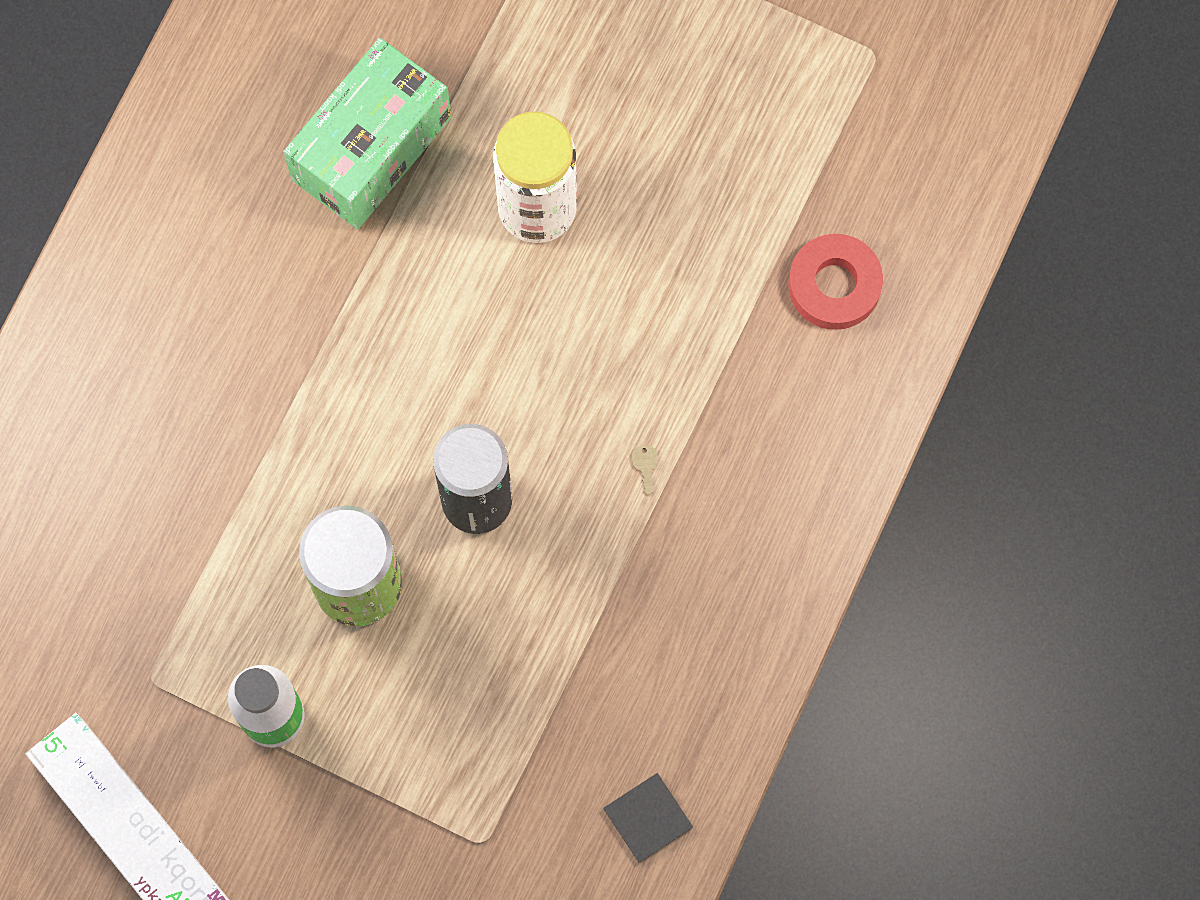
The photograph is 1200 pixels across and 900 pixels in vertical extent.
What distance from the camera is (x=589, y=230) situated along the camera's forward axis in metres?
2.384

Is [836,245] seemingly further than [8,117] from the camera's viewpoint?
No

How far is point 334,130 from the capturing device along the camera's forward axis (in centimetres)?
233.0

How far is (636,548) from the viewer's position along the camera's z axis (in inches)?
91.64

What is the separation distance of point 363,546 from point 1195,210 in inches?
48.96

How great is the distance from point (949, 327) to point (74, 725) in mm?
719

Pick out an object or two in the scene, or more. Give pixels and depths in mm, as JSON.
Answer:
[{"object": "can", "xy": [473, 478], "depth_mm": 2200}]

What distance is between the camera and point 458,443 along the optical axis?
86.83 inches

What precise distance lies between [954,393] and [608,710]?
893 mm

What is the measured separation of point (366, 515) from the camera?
220.5 centimetres

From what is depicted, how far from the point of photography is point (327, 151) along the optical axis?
2.326 m

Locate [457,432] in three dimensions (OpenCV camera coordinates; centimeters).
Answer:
(-10.1, -1.2, 220.7)

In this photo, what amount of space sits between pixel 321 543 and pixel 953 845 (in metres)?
0.994

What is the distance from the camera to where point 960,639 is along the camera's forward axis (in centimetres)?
302.5

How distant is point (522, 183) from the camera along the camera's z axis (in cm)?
224.9

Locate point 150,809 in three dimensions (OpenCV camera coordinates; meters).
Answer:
(-0.324, 0.259, 2.245)

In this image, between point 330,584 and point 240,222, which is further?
point 240,222

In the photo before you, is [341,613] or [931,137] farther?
[931,137]
